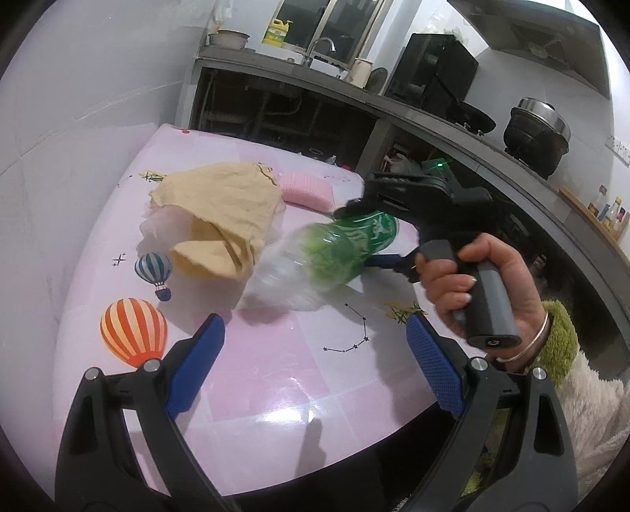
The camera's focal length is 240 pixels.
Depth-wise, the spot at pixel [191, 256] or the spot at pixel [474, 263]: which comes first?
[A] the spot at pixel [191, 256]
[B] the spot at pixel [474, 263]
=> A
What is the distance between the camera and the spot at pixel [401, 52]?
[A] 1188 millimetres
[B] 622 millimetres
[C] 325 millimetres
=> A
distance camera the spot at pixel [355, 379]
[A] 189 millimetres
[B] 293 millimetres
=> A
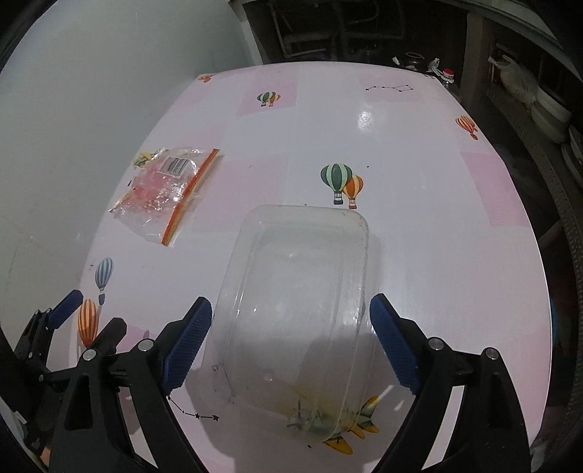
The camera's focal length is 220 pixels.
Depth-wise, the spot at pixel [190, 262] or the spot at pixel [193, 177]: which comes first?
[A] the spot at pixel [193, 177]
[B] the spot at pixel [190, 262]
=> B
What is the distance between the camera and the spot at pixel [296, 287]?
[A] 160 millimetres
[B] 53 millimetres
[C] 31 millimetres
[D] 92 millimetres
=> A
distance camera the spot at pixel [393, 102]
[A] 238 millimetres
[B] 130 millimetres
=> A
